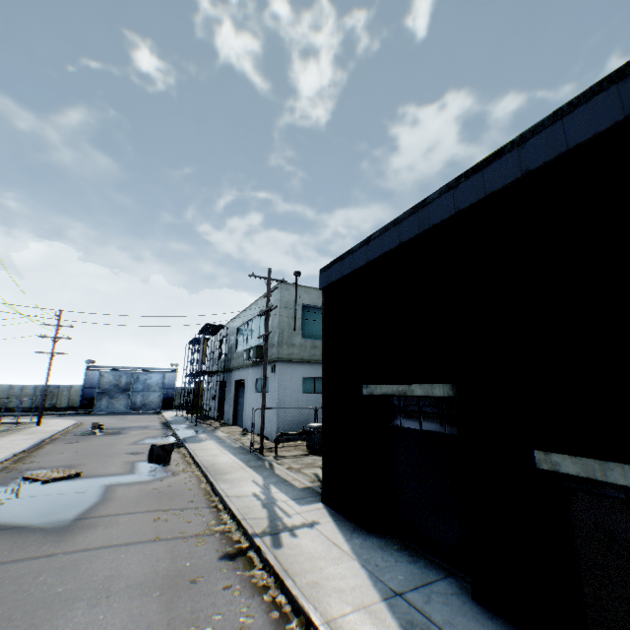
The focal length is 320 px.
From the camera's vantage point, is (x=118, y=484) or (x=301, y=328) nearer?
(x=118, y=484)

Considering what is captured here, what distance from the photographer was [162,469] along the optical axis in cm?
1345

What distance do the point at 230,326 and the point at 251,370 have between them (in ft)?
29.1

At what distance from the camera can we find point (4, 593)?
527cm

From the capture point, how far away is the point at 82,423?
2991 cm

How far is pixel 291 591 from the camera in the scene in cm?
509

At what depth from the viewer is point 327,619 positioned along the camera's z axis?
4.45 meters

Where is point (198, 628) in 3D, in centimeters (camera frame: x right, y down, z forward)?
(-168, 451, 453)

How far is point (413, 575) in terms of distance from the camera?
554 centimetres

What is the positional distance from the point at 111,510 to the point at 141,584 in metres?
4.32

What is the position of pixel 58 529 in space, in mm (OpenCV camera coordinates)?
(-6236, 5207, 7660)

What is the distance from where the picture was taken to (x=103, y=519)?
8.26 meters

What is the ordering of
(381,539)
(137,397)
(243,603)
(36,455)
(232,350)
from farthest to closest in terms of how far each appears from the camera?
(137,397) > (232,350) > (36,455) > (381,539) > (243,603)

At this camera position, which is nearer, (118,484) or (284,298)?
(118,484)

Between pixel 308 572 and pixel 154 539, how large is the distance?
3.91 meters

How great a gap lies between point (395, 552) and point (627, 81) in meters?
7.78

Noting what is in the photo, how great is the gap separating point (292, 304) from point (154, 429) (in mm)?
16591

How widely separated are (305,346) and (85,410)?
38670 mm

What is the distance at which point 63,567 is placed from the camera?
603 cm

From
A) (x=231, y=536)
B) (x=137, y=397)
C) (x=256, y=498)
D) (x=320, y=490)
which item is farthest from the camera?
(x=137, y=397)

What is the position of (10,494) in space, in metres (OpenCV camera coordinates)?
(-9.74, 5.74, 10.07)

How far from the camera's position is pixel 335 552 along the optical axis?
20.6 feet

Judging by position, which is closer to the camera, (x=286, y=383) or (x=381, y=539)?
(x=381, y=539)
